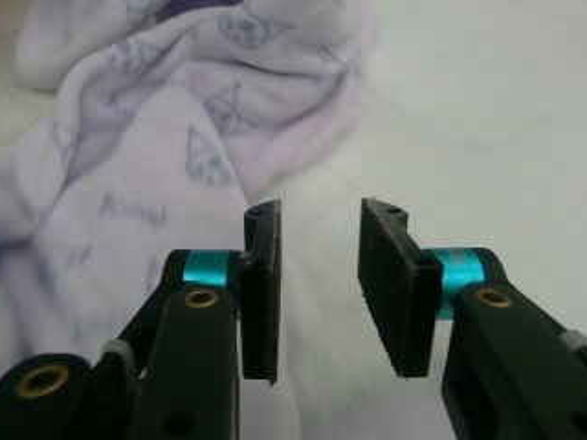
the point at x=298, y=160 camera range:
0.207m.
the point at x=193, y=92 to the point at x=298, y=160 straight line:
0.074m.
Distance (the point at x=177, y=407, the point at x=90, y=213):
0.147m.
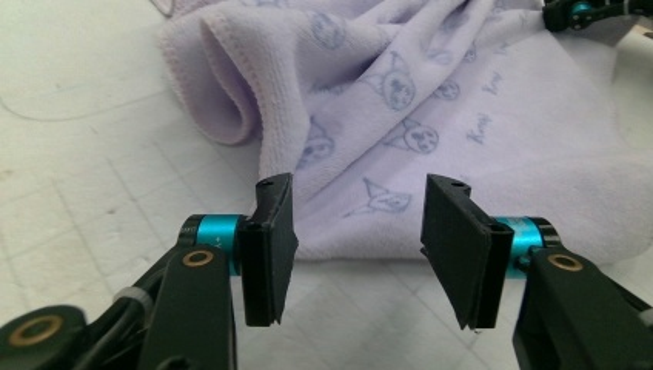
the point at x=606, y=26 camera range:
0.274m.
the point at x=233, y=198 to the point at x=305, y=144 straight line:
0.038m.
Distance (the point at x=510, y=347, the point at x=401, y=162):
0.081m.
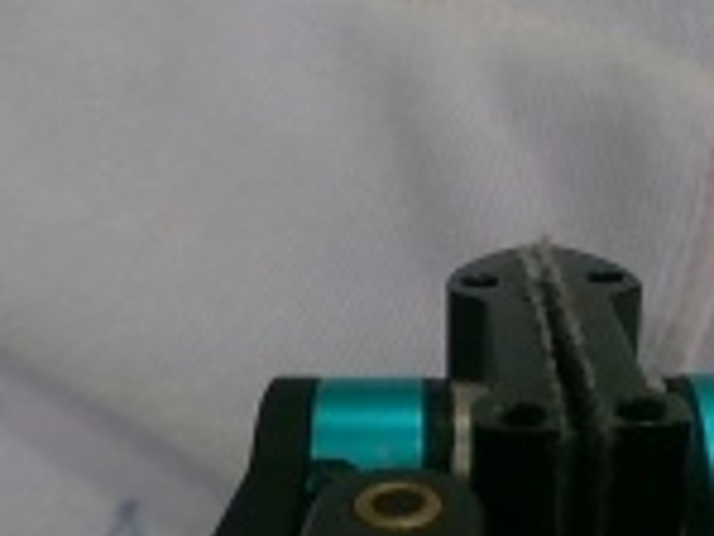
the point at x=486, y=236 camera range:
0.123m.
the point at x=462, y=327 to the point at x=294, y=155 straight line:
0.056m.
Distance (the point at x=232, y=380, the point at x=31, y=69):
0.075m.
